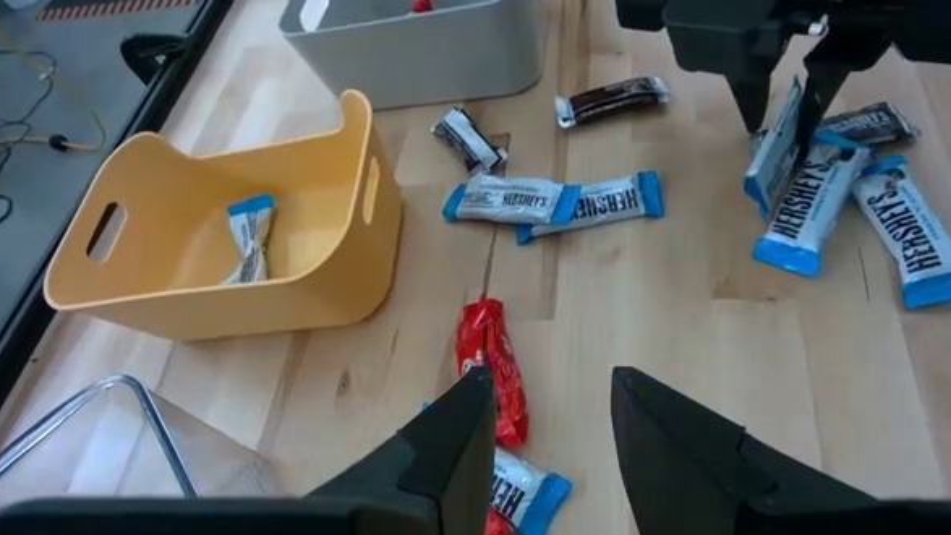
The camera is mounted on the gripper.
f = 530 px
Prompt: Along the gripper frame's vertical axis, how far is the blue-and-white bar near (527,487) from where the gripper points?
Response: down by 4.7 inches

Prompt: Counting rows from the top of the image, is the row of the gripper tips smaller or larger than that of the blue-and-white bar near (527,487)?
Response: smaller

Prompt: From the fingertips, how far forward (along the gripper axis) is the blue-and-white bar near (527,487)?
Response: approx. 4.4 inches

